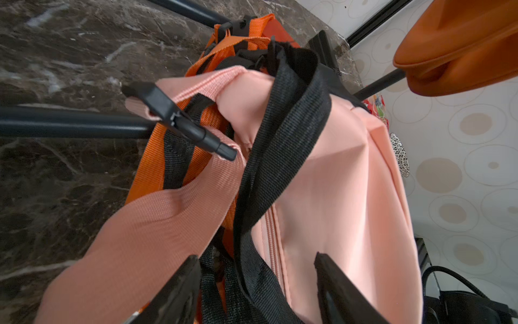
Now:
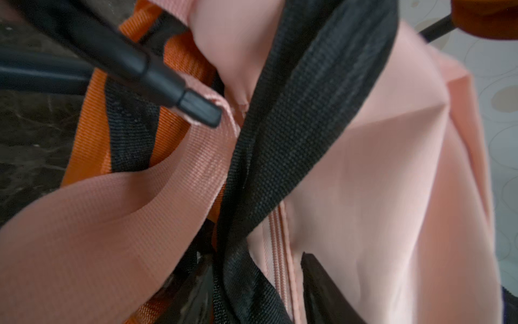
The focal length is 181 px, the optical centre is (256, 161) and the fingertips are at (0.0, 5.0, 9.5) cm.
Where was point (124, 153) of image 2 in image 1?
[171, 177]
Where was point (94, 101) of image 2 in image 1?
[153, 144]
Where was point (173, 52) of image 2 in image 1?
[205, 114]
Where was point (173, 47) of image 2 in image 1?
[205, 111]
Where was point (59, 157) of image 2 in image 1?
[119, 180]
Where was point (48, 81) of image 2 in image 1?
[115, 130]
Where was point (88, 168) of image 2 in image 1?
[145, 187]
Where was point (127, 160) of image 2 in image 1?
[172, 181]
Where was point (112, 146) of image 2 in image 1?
[165, 172]
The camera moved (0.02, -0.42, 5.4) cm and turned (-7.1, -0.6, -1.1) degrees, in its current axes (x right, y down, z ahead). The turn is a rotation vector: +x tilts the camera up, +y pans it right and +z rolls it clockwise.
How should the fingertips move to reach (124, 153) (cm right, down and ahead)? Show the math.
In image 1: (171, 177)
Lens distortion: small
Without the rotation = (171, 177) rotated by (7.1, 0.6, 1.1) degrees = (173, 153)
Parallax in x = 173 - 124 = 49 px
Pixels from centre = 173 - 256 = -83 px
Depth = (focal length × move right - pixels from centre × move ahead) / parallax = (181 × 0.02 - (-83) × 5.4) / 49 = (3.62 - (-448.2)) / 49 = 451.82 / 49 = 9.2 cm
Right of the camera = (x - centre x) × depth / focal length = (124 - 256) × 9.2 / 181 = -6.7 cm
Down from the camera = (y - centre y) × depth / focal length = (153 - 161) × 9.2 / 181 = -0.4 cm
Offset = (right, down, depth) - fingertips = (-6.7, -0.4, 9.2) - (0.0, 5.0, 9.5) = (-6.7, -5.4, -0.3) cm
Between the fingers? no
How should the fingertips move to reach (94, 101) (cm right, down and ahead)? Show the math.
In image 1: (153, 144)
Lens distortion: small
Without the rotation = (153, 144) rotated by (7.1, 0.6, 1.1) degrees = (154, 119)
Parallax in x = 154 - 94 = 60 px
Pixels from centre = 154 - 256 = -102 px
Depth = (focal length × move right - pixels from centre × move ahead) / parallax = (181 × 0.02 - (-102) × 5.4) / 60 = (3.62 - (-550.8)) / 60 = 554.42 / 60 = 9.2 cm
Right of the camera ≈ -8.3 cm
Down from the camera ≈ -2.9 cm
Offset = (right, down, depth) - fingertips = (-8.3, -2.9, 9.2) - (0.0, 5.0, 9.5) = (-8.3, -7.9, -0.3) cm
Between the fingers? no
